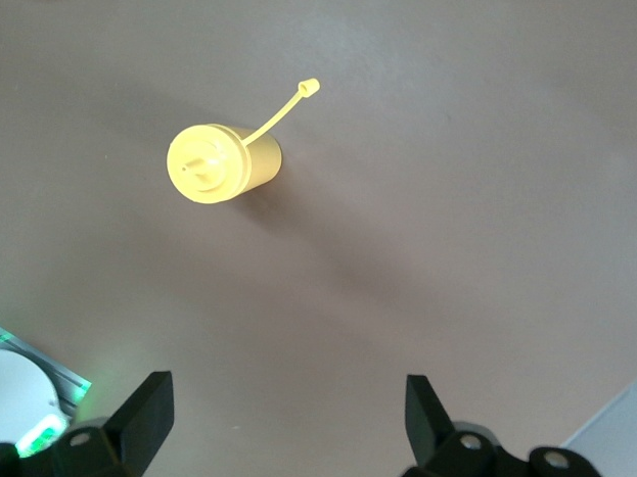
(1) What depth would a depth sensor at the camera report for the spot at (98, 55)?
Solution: 17.9 inches
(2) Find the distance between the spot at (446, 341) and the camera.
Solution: 19.7 inches
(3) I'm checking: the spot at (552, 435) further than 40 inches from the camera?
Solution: No
